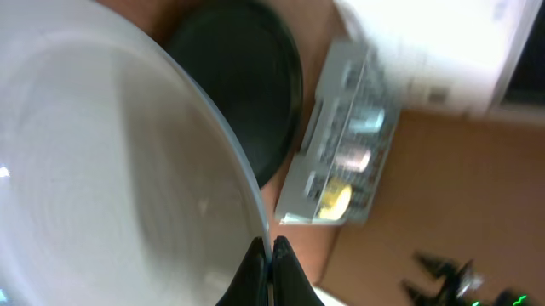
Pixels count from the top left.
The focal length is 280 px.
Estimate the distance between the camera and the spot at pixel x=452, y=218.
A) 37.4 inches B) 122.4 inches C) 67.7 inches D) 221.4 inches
A) 37.4 inches
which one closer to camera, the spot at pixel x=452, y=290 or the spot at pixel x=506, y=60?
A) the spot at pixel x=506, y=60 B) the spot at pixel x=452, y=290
B) the spot at pixel x=452, y=290
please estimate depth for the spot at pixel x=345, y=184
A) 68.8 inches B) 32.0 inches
B) 32.0 inches
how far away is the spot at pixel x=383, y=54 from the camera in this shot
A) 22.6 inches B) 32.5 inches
B) 32.5 inches
